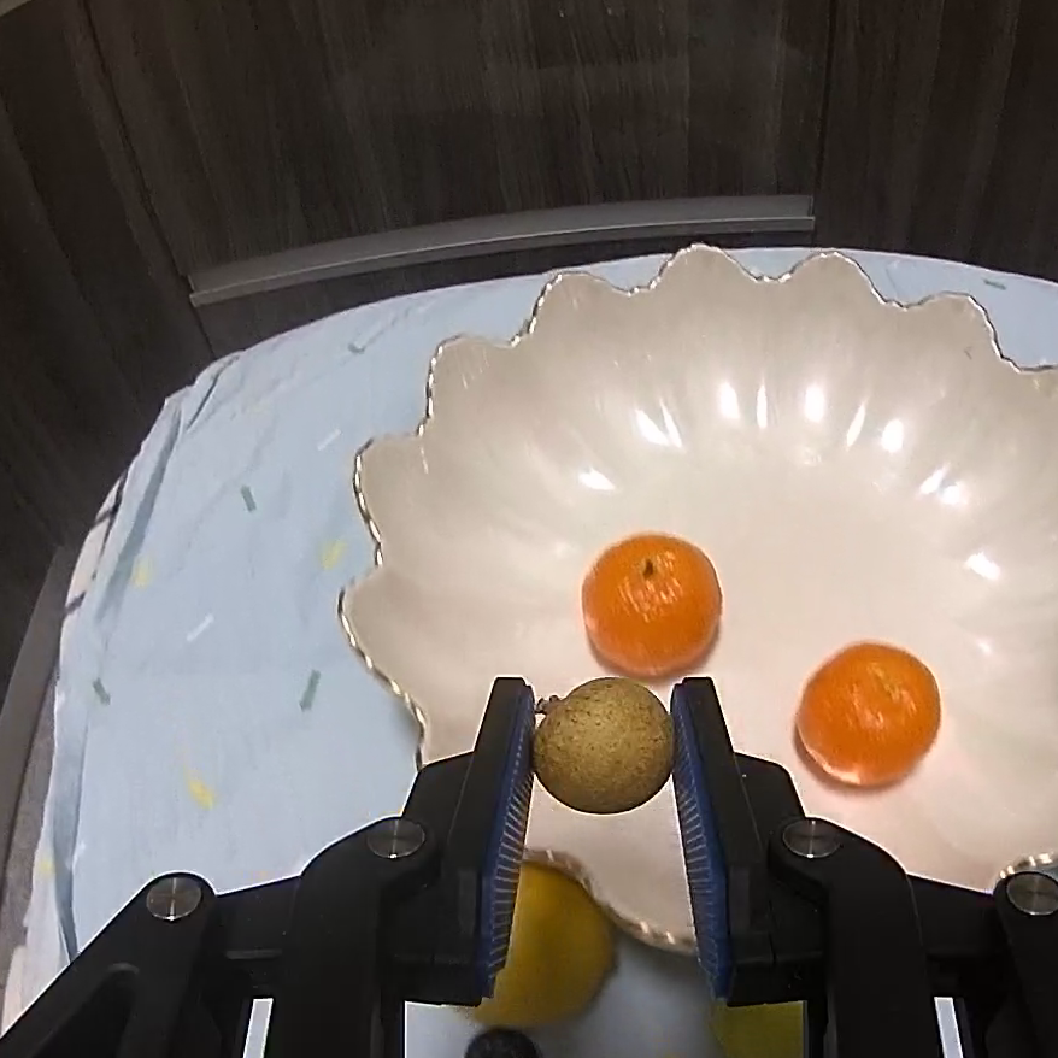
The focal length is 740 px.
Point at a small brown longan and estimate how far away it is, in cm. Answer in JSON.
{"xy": [606, 742], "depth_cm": 10.4}
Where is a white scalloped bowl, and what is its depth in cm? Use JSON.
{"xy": [848, 439], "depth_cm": 31.4}
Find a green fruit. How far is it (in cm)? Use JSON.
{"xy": [760, 1041], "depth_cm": 14.8}
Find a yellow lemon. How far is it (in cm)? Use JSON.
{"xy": [546, 936], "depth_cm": 16.2}
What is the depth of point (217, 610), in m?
0.279
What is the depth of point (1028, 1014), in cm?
4.6
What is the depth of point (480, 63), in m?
0.484
